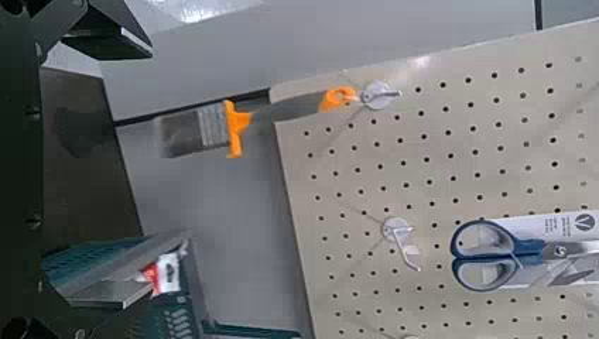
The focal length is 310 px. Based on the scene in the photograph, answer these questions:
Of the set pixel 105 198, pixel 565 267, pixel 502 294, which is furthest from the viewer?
pixel 105 198

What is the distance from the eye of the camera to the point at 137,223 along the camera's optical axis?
1.619ft

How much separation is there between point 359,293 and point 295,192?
16.8 cm

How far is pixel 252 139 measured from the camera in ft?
1.452

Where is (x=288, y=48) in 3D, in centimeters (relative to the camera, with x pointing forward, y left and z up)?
(41.3, 1.7, 16.8)

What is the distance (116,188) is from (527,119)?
565mm

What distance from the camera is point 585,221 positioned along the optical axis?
0.297 meters

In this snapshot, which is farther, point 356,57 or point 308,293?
point 308,293

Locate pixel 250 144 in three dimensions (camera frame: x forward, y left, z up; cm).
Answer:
(44.4, 7.3, 4.1)

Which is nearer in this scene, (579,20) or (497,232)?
(497,232)

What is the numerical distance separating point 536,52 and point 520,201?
0.175m

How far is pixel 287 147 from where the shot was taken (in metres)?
0.409

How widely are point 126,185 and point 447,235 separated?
47.8 cm

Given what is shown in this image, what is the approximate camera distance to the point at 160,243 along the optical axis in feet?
1.006

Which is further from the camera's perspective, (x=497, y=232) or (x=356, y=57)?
(x=356, y=57)

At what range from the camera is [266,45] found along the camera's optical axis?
0.416 metres

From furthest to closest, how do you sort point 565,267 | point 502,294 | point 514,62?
point 502,294
point 514,62
point 565,267

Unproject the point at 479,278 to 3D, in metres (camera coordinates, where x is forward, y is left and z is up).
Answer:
(0.313, -0.183, -0.109)

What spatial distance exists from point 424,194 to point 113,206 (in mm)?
443

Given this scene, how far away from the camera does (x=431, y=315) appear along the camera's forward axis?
420 millimetres

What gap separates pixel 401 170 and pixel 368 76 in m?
0.125

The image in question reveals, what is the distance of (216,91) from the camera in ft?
1.436

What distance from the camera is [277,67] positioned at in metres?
0.419
